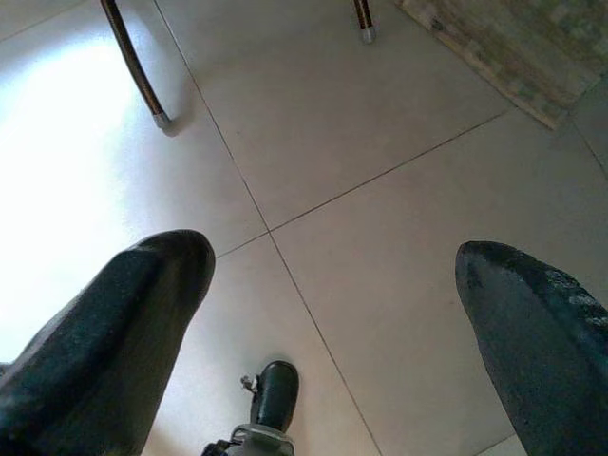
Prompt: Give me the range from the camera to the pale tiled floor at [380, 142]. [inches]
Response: Approximately 27.9 in.

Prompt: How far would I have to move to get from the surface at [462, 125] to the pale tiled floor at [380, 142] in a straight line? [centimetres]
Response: Approximately 16.3 cm.

